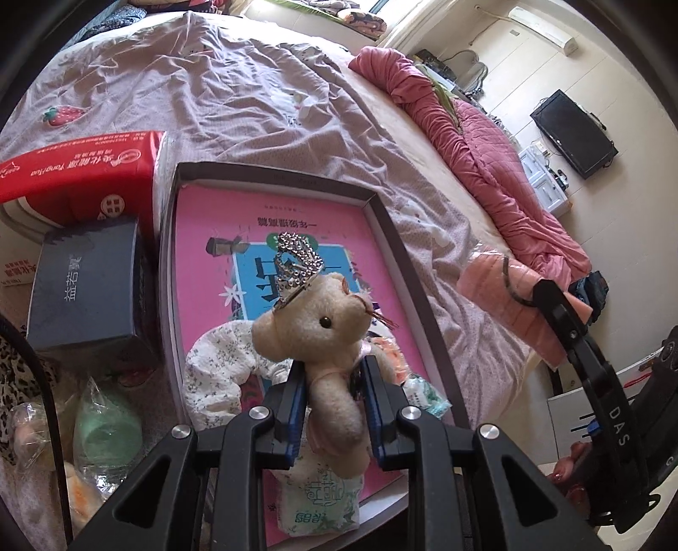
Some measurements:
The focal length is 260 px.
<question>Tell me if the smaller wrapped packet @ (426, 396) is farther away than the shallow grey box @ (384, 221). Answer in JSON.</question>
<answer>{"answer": false}</answer>
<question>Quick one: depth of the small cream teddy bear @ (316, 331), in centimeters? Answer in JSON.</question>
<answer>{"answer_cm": 9.9}</answer>
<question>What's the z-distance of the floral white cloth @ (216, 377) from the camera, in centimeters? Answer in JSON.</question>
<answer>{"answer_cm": 12.9}</answer>
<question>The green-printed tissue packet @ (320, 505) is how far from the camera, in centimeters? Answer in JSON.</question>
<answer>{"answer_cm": 11.7}</answer>
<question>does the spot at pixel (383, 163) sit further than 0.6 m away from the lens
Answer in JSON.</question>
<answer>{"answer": false}</answer>
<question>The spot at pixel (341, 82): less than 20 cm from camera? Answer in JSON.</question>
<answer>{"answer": false}</answer>
